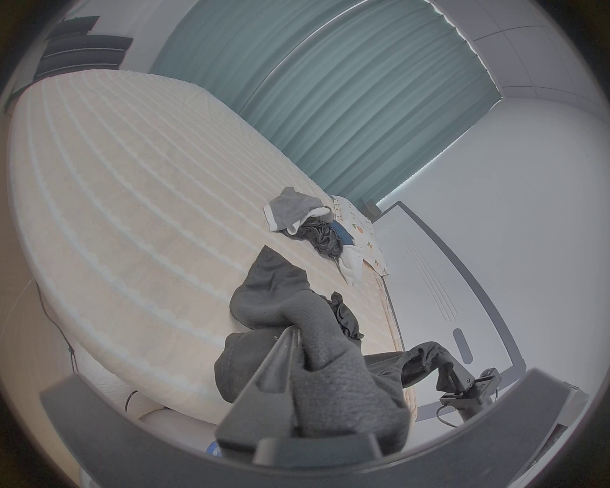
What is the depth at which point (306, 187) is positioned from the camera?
1.060m

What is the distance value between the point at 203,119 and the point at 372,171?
1.545 metres

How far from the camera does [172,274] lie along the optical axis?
22.1 centimetres

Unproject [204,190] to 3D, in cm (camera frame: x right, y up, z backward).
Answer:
(-25.9, 13.8, -37.7)

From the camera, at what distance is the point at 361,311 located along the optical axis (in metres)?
0.593

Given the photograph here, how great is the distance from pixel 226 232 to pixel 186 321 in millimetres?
215

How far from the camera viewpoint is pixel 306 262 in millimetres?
529

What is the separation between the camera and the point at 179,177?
334 millimetres

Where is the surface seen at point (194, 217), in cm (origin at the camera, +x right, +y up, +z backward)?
(-23.6, 5.7, -31.4)

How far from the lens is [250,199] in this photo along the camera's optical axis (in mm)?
508

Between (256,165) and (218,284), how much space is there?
24.40 inches

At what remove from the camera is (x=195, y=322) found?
8.17 inches

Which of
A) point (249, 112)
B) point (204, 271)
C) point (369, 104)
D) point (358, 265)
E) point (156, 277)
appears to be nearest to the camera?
point (156, 277)

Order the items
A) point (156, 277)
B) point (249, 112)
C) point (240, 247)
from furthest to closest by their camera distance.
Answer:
1. point (249, 112)
2. point (240, 247)
3. point (156, 277)

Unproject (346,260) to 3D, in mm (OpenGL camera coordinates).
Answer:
(167, -67, -640)

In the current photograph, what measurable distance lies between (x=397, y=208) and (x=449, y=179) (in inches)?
20.20

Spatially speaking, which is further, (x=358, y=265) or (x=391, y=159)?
(x=391, y=159)

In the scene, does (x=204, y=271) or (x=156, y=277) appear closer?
(x=156, y=277)

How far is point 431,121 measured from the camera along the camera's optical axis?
1.147 m

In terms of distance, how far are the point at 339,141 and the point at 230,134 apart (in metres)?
1.096

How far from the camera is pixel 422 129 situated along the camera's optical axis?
3.988ft

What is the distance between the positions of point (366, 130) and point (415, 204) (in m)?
0.841

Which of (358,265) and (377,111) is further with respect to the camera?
(377,111)
